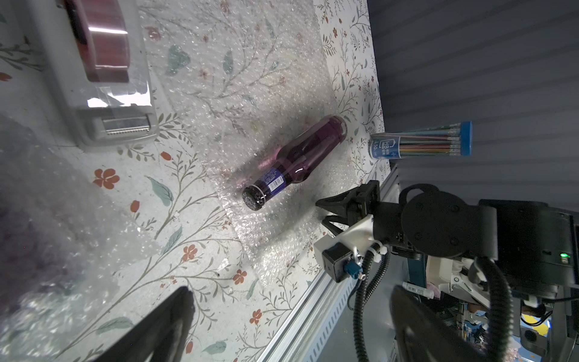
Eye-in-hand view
Prompt: Along the approach direction, how far is the dark purple wine bottle past the fingertips? Use a full sentence.
Response: The approach depth from the fingertips to the dark purple wine bottle is about 17.6 centimetres.

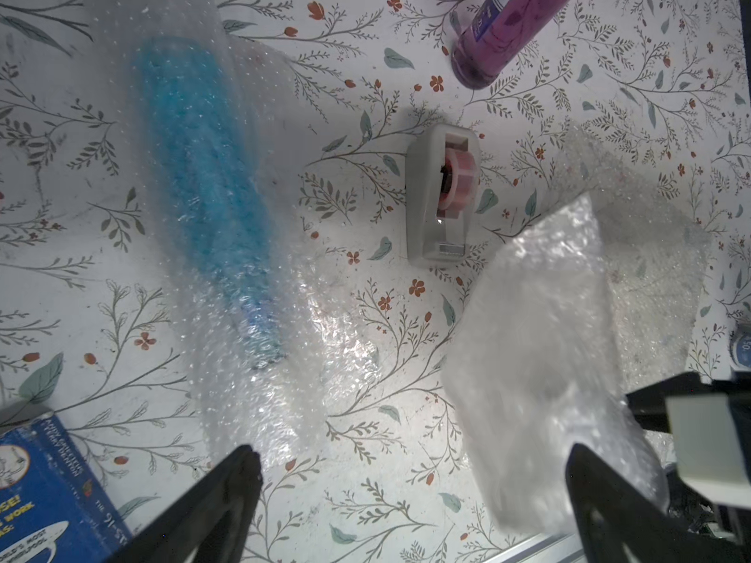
Prompt: Along the approach direction, how far is the blue bottle at x=208, y=195 past the fingertips? Use a full sentence.
Response: The approach depth from the fingertips to the blue bottle at x=208, y=195 is about 14.1 centimetres.

